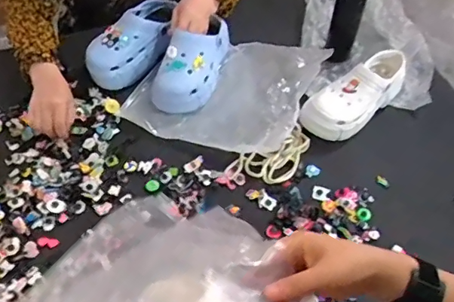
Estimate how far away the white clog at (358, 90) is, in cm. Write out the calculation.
Edge pixels: (304, 128), (405, 59)
Real span ≈ 24.9 cm
Span in the image = √((405 − 304)² + (128 − 59)²) = 122 px
Focal length ≈ 470 px
Distance = focal length × real span ÷ span in the image = 470 × 24.9 ÷ 122 = 95.9 cm
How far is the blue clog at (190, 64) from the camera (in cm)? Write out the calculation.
Edge pixels: (214, 15), (173, 114)
Real span ≈ 22.2 cm
Span in the image = √((214 − 173)² + (114 − 15)²) = 107 px
Distance = focal length × real span ÷ span in the image = 470 × 22.2 ÷ 107 = 97.5 cm
